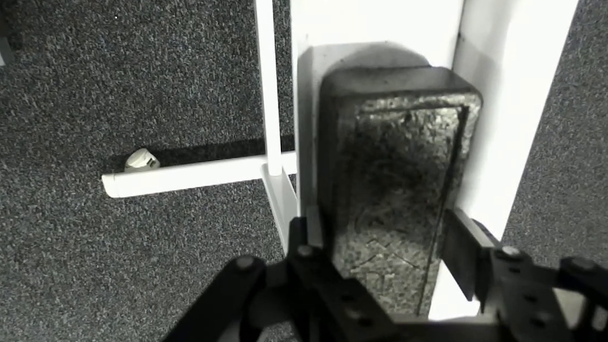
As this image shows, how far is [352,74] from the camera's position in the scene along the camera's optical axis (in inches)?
5.41

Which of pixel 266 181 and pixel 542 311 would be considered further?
pixel 266 181

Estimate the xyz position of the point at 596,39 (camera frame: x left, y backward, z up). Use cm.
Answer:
(-83.1, -110.5, 37.4)

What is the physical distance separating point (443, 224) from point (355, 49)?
2.90 inches

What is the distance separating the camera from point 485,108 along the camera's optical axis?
5.88 inches

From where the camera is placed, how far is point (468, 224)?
14.3cm

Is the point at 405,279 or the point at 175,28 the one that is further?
the point at 175,28

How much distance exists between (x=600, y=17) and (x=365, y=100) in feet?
4.276

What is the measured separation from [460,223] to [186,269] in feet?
3.666

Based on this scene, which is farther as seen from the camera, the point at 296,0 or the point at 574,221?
the point at 574,221

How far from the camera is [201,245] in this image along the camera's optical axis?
1.118 meters

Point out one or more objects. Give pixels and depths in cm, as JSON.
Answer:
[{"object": "white tray", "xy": [374, 12], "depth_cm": 13.4}, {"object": "black eraser", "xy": [397, 177], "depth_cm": 13.5}]

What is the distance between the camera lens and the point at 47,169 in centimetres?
90.8

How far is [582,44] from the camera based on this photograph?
1.102 m

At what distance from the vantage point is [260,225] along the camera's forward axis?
113.5cm

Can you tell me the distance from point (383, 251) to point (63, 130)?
93.2cm

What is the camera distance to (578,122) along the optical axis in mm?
1244

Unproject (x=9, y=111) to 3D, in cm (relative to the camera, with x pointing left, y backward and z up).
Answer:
(62.7, -83.2, 12.7)
